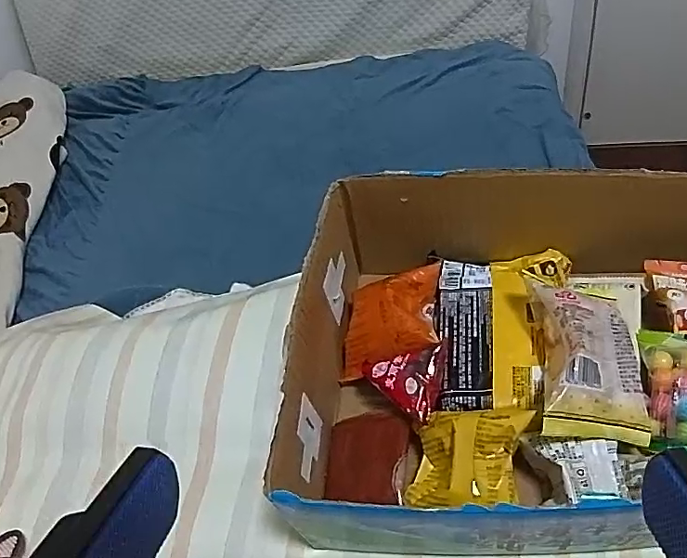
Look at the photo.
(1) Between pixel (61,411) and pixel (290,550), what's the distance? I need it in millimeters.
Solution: About 223 millimeters
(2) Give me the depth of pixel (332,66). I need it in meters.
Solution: About 1.540 meters
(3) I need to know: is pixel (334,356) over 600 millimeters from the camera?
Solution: No
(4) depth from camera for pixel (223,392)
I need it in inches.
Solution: About 16.5 inches
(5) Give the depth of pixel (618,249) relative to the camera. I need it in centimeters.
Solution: About 42.6 centimeters
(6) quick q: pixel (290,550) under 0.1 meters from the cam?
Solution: No
